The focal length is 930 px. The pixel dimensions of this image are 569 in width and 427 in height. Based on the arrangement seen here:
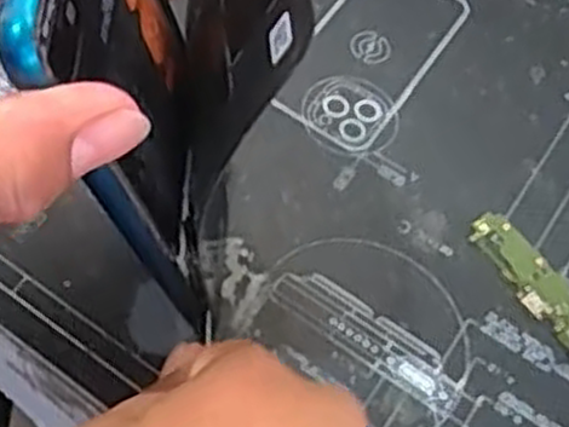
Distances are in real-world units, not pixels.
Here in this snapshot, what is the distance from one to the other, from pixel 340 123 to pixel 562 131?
3.33 inches

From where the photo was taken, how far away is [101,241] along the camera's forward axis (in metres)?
0.321

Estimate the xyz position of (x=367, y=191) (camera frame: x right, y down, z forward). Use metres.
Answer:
(0.030, -0.008, 0.342)

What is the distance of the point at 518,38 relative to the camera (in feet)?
1.255

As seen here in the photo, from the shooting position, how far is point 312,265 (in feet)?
1.071

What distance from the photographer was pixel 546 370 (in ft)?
1.044

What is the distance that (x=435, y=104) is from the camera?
0.363 m

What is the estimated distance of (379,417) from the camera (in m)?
0.306

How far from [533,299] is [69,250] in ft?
0.522

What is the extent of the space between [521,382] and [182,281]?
12.0 centimetres

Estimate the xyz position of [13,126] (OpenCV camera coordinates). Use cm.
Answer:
(-5.2, -1.7, 17.4)

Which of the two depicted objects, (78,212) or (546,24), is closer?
(78,212)

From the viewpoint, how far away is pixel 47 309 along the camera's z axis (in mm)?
314

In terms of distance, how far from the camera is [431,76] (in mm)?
369

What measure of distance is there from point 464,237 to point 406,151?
3.9cm

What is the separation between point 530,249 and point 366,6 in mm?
119

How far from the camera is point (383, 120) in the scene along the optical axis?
357 mm

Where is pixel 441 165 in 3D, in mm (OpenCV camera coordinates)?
(57, -18, 350)

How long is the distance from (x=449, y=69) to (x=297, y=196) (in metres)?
0.086
